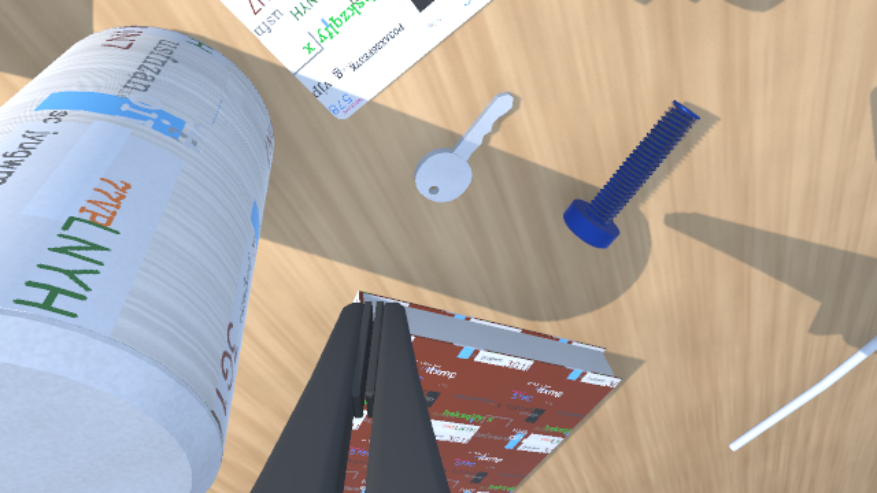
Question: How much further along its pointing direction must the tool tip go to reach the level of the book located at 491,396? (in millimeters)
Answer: Approximately 104 mm.

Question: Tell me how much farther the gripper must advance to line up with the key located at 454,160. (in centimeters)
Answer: Approximately 10.5 cm.

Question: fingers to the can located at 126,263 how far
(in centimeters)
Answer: Approximately 4.1 cm.

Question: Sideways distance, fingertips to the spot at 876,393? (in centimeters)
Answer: 32.7 cm to the right.

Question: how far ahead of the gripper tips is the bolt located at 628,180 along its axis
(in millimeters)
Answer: Approximately 103 mm.

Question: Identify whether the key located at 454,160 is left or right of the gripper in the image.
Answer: Right.

